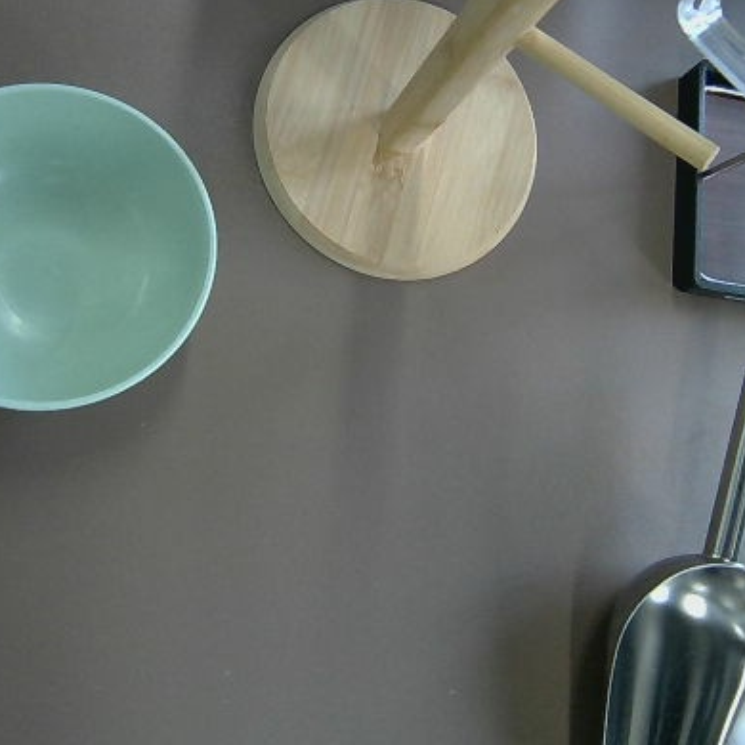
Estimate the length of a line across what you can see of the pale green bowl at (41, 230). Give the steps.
Actual size: about 13.2 cm
Edge pixels: (40, 85), (40, 409)
Size in the image = 409 - 85 = 324 px
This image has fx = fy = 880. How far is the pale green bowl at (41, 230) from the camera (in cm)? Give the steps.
Depth = focal length * actual size / size in the image = 880 * 13.2 / 324 = 35.9 cm
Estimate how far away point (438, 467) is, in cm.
43.1
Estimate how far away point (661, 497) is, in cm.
45.5
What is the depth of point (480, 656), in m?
0.42
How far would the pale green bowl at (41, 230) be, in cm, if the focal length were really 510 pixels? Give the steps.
Depth = focal length * actual size / size in the image = 510 * 13.2 / 324 = 20.8 cm
